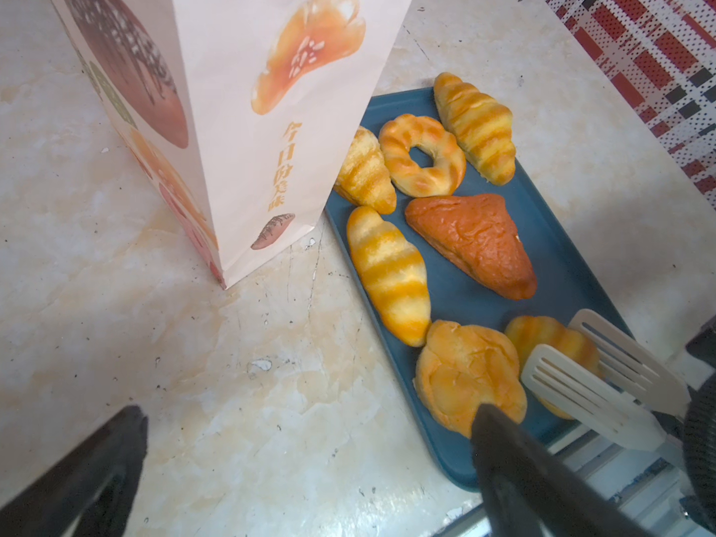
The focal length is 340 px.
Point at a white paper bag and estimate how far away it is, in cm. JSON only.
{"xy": [233, 40], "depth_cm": 10.2}
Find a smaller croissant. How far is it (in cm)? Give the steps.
Position in the image: (475, 117)
Endpoints: (444, 73), (514, 170)
Apparent span = sqrt((514 - 444)^2 + (170 - 73)^2) = 120 px
Actual span ≈ 14.5 cm
Depth = focal length * actual span / apparent span = 340 * 14.5 / 120 = 41.1 cm
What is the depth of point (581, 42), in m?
0.66
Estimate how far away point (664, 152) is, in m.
0.53
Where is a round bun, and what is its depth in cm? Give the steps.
Position in the image: (468, 364)
Endpoints: (415, 387), (519, 365)
Apparent span = sqrt((519 - 415)^2 + (387 - 365)^2) = 106 px
Actual span ≈ 8.7 cm
Depth = focal length * actual span / apparent span = 340 * 8.7 / 106 = 27.9 cm
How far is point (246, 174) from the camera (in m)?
0.17
